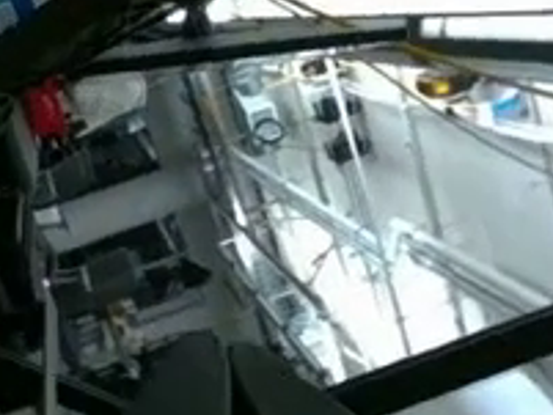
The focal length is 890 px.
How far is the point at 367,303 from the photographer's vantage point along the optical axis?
4.419m

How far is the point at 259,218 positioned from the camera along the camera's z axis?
14.508 feet

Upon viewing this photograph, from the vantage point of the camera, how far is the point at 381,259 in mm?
4376

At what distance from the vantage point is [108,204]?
3.930m

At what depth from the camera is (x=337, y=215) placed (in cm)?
443.0

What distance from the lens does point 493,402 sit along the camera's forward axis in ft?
12.937

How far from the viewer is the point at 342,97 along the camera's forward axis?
4.470 m

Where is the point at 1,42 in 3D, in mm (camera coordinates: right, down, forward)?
(-226, -136, 710)

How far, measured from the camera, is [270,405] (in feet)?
0.282

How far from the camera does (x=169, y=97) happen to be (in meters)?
4.132
